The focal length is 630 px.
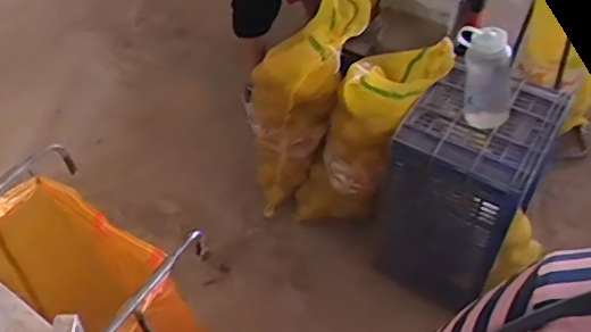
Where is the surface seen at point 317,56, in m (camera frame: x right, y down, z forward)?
(0.044, -0.219, 1.265)

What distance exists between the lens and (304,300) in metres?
1.562

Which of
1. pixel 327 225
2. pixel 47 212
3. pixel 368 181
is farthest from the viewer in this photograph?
pixel 327 225

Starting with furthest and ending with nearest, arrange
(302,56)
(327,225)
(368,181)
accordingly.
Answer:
(327,225), (368,181), (302,56)

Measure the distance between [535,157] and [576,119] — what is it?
0.943m

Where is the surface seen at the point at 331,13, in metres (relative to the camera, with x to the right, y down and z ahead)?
(0.070, -0.298, 1.237)

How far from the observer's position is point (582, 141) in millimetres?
2056

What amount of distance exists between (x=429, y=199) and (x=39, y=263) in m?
0.800

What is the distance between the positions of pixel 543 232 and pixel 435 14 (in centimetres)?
68.7

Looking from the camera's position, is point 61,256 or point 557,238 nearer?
point 61,256

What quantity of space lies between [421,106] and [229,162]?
0.541 m

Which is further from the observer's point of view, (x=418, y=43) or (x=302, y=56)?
(x=418, y=43)

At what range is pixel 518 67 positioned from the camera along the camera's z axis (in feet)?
6.469

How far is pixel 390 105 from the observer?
1.352m

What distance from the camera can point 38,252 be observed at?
1219 millimetres

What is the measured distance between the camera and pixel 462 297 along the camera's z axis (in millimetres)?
1483

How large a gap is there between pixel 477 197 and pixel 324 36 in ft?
1.476

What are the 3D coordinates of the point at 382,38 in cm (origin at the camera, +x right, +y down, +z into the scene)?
(20.6, -30.3, 149.9)

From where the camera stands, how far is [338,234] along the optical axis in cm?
158.7

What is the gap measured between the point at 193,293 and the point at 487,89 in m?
0.824

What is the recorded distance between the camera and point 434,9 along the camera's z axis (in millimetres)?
1492

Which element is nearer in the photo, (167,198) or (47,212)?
(47,212)

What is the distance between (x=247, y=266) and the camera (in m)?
1.564
